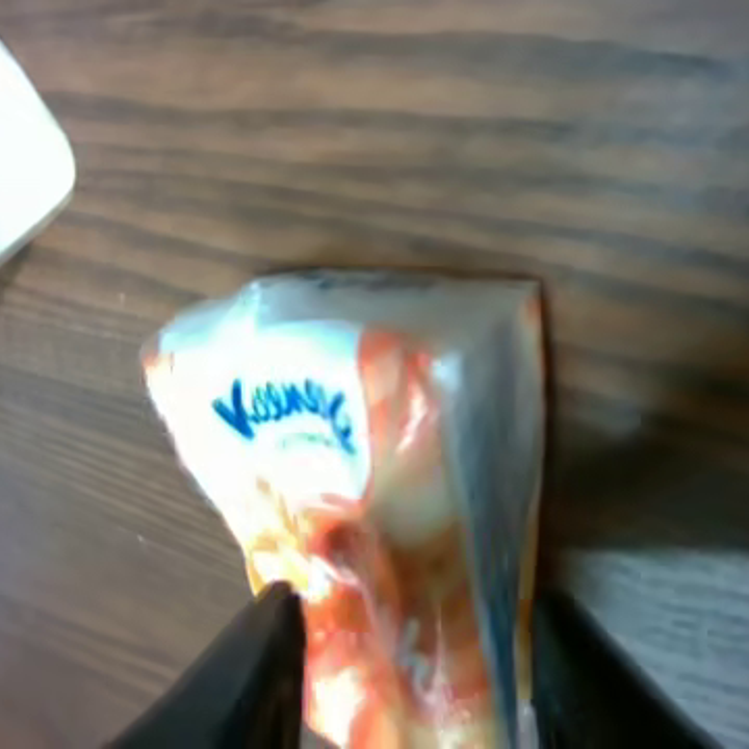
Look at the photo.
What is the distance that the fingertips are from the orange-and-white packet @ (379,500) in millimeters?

Approximately 27 millimeters.

